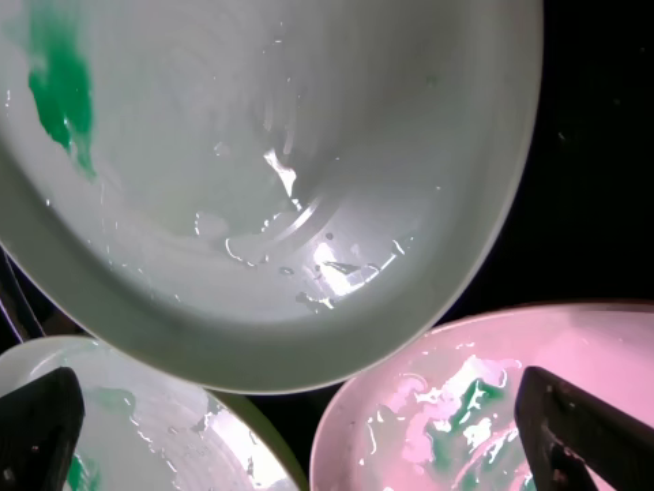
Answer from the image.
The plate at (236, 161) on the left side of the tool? yes
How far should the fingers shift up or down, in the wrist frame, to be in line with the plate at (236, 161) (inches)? up 1.5 inches
